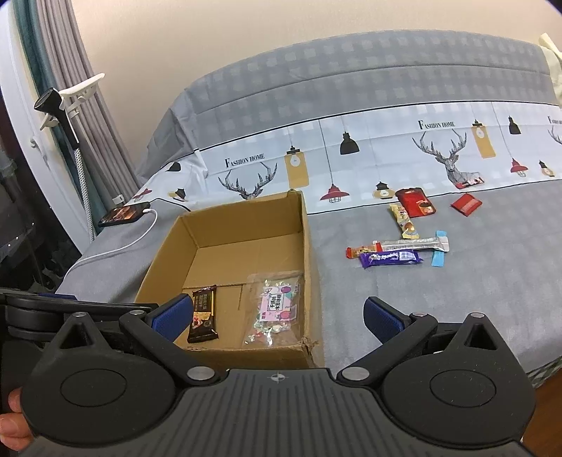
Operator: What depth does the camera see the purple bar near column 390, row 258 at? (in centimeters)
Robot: It's roughly 46.6 cm from the lens.
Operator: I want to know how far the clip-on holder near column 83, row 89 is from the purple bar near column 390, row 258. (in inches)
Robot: roughly 40.0 in
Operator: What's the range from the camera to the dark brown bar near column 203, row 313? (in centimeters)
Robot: The depth is 43.9 cm.
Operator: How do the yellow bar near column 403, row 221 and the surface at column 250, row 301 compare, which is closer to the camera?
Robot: The closer one is the surface at column 250, row 301.
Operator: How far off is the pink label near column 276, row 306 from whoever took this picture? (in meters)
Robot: Estimated at 0.418 m.
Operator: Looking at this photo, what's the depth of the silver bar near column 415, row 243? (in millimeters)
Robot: Maybe 487 mm.
